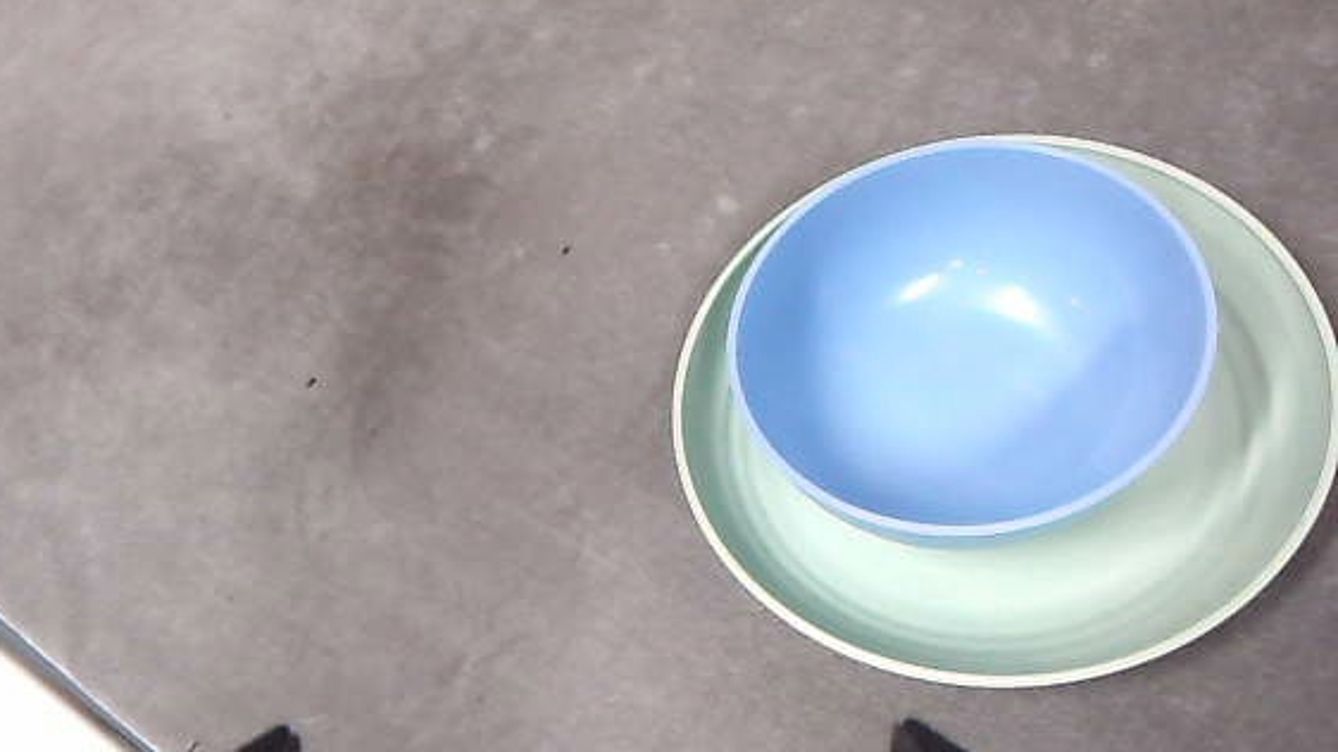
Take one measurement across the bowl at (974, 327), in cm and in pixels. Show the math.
Real span ≈ 13.3 cm
Edge pixels: (763, 442), (1184, 231)
Span in the image = √((1184 − 763)² + (442 − 231)²) = 471 px
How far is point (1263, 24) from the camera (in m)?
0.40
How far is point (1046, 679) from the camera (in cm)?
30.0
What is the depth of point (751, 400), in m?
0.34
